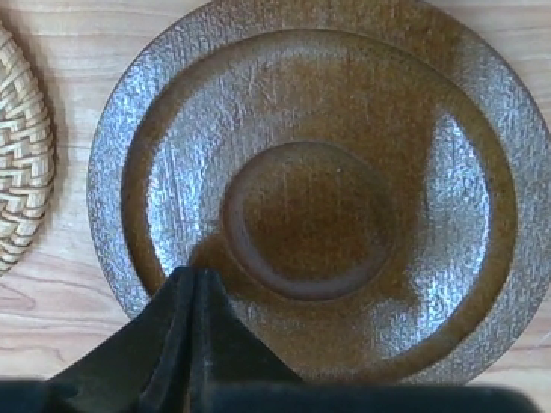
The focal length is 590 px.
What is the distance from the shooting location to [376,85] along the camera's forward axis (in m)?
0.13

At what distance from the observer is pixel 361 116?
0.425ft

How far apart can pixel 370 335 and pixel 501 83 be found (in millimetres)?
65

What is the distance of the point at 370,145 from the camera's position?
13.1 centimetres

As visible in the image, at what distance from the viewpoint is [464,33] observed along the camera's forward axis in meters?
0.12

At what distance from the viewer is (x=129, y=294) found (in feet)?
0.50

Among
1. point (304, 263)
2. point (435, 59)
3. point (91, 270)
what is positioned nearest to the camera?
point (435, 59)

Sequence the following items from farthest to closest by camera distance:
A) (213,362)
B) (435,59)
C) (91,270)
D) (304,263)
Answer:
(91,270) > (304,263) > (435,59) > (213,362)

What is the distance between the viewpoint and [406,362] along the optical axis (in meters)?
0.14

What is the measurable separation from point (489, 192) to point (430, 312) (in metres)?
0.03

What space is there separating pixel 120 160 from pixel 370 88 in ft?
0.20

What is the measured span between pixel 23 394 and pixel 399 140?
0.11m

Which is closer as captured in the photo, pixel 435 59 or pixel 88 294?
pixel 435 59

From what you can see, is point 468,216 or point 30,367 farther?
point 30,367

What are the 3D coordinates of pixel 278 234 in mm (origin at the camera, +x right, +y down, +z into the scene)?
(0, 7, 142)

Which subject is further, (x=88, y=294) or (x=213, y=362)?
(x=88, y=294)

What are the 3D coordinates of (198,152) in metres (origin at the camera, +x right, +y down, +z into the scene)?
(-0.018, -0.013, 0.138)

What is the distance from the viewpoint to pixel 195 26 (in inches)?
4.90

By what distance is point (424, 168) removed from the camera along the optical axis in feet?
0.43

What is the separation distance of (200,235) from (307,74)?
0.05 metres

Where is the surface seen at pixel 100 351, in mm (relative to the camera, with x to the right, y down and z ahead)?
(-27, 23, 90)

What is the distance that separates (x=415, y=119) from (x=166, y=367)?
0.249 ft

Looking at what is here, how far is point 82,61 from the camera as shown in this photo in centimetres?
14.4
